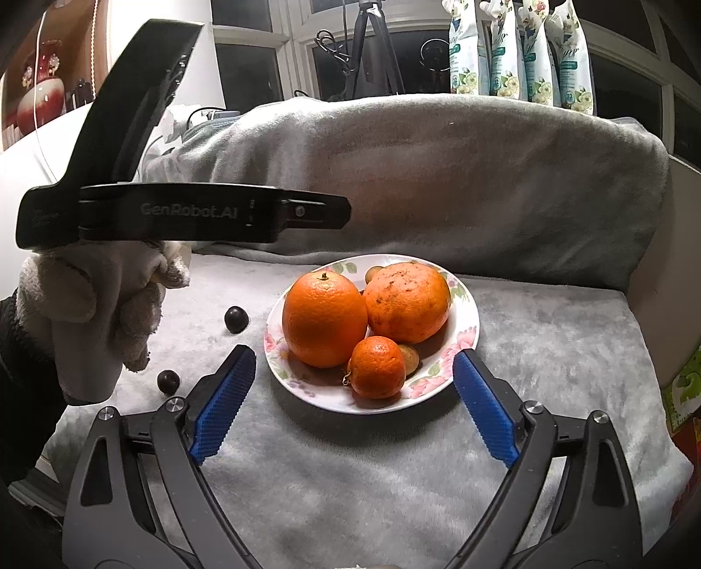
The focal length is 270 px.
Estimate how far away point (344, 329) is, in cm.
17.7
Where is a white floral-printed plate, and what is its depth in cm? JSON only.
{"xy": [320, 388], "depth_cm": 17.8}
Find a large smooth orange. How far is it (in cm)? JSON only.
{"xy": [324, 314], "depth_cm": 17.2}
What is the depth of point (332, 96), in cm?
93.8
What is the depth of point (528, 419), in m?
0.063
